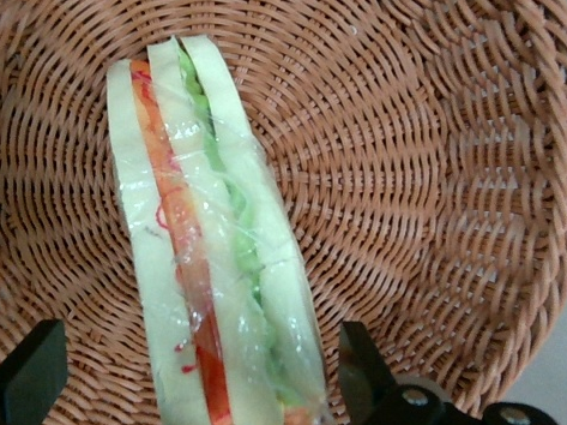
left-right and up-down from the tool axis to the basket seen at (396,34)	8.3 centimetres to the right; 10.8 centimetres up
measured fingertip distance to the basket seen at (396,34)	15.1 centimetres
